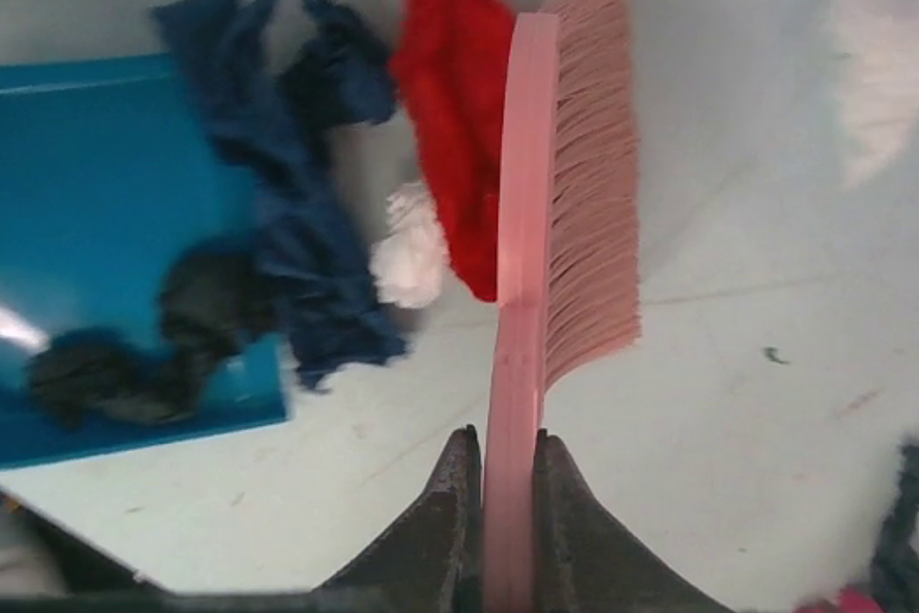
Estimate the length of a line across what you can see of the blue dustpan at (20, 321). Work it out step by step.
Real size ≈ 12.2 cm
Edge pixels: (1, 67), (32, 464)
Size in the image = √((32 − 1)² + (464 − 67)²) = 398 px
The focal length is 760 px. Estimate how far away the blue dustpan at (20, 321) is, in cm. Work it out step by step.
Distance from the camera = focal length × real size ÷ size in the image = 760 × 12.2 ÷ 398 = 23.3 cm
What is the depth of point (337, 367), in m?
0.263
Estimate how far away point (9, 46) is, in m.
0.214
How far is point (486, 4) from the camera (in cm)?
21.4
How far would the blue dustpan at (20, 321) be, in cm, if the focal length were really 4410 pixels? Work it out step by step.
Distance from the camera = focal length × real size ÷ size in the image = 4410 × 12.2 ÷ 398 = 135.2 cm
